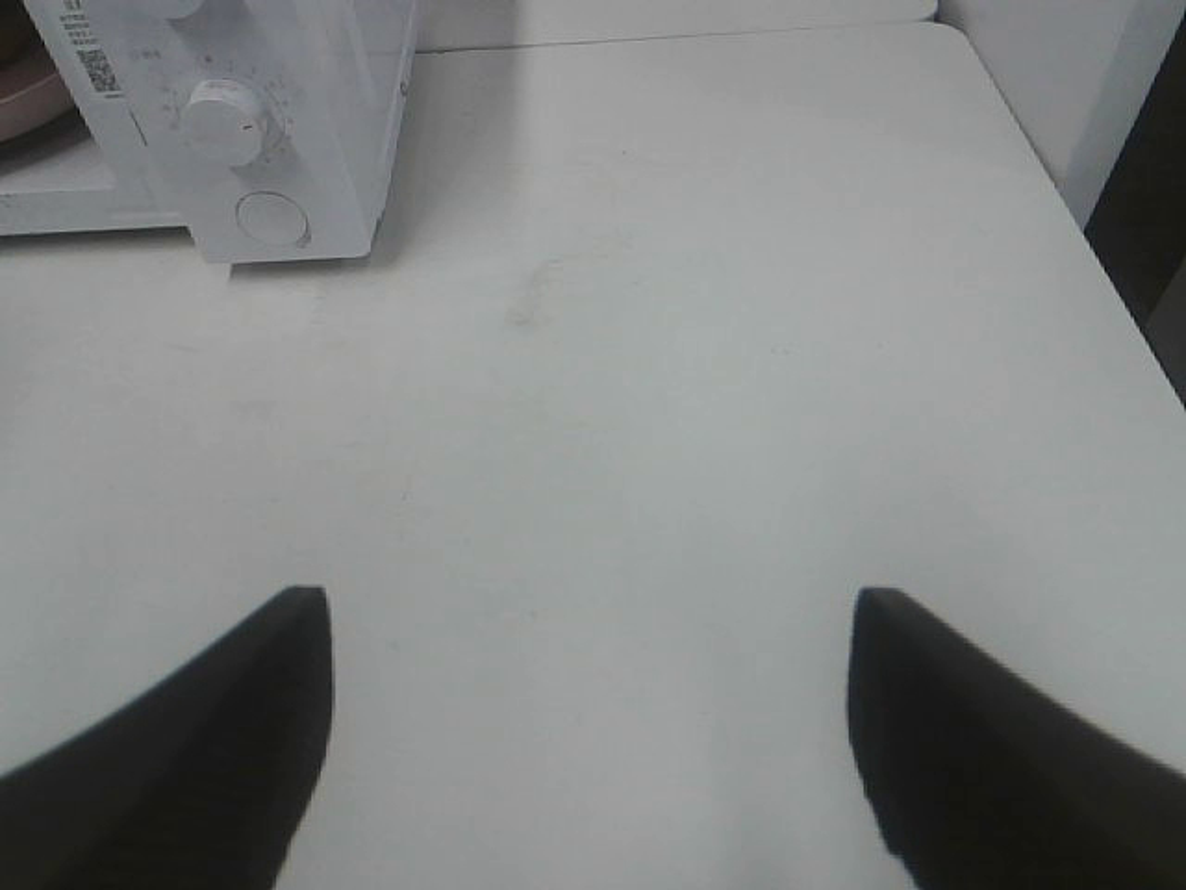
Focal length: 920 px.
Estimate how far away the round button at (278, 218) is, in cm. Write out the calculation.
Real size ≈ 3.6 cm
Edges: (238, 218), (306, 218)
Size in the image = 306 − 238 = 68 px
Distance from the camera = focal length × real size ÷ size in the image = 920 × 3.6 ÷ 68 = 48.7 cm
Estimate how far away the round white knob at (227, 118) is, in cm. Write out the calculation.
Real size ≈ 4.0 cm
Edges: (208, 159), (244, 86)
Size in the image = √((244 − 208)² + (159 − 86)²) = 81 px
Distance from the camera = focal length × real size ÷ size in the image = 920 × 4.0 ÷ 81 = 45.4 cm
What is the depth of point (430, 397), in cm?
46.8
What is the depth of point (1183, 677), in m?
0.357
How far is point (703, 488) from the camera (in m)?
0.424
